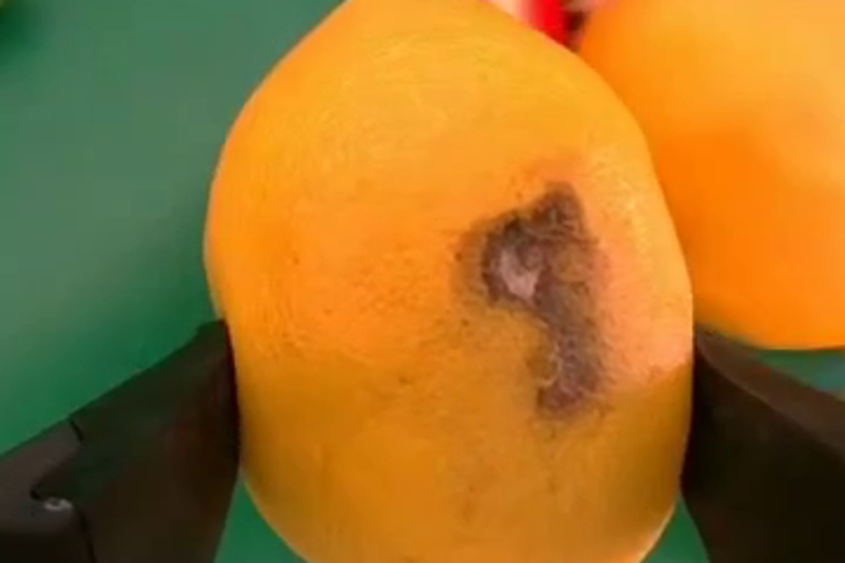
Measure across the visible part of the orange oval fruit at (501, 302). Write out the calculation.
Real size ≈ 5.5 cm
Endpoints: (236, 352), (684, 269)
Size in pixels = √((684 - 236)² + (352 - 269)²) = 456 px
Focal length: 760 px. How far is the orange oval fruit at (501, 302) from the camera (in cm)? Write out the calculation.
Depth = focal length × real size / size in pixels = 760 × 5.5 / 456 = 9.2 cm
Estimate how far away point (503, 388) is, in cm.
8.5
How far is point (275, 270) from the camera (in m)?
0.090
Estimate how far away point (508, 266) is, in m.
0.085
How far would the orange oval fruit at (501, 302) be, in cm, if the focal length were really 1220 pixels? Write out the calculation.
Depth = focal length × real size / size in pixels = 1220 × 5.5 / 456 = 14.7 cm
